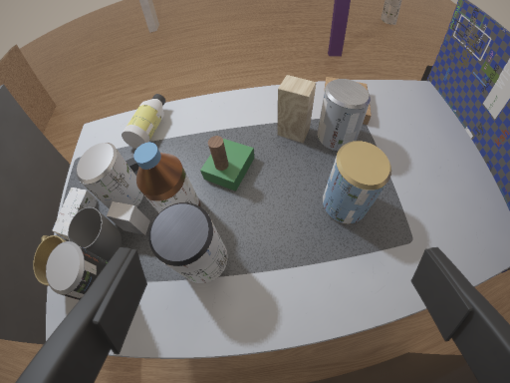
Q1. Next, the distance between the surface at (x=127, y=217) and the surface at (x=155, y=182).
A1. Around 9.1 cm.

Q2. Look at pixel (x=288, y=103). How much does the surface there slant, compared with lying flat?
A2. Around 90 deg.

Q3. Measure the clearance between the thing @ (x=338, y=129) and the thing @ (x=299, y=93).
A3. Around 1.6 cm.

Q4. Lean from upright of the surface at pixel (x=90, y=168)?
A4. Around 90 deg.

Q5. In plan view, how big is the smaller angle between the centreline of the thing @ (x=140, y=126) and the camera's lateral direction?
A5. Around 77 deg.

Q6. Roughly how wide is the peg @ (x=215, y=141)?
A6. Around 2.2 cm.

